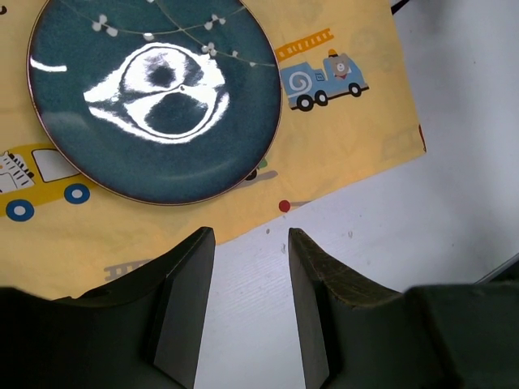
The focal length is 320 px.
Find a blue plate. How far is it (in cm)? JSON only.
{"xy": [156, 93], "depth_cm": 29.2}
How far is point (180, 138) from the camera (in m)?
0.300
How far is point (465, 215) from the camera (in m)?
0.459
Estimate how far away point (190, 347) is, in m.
0.104
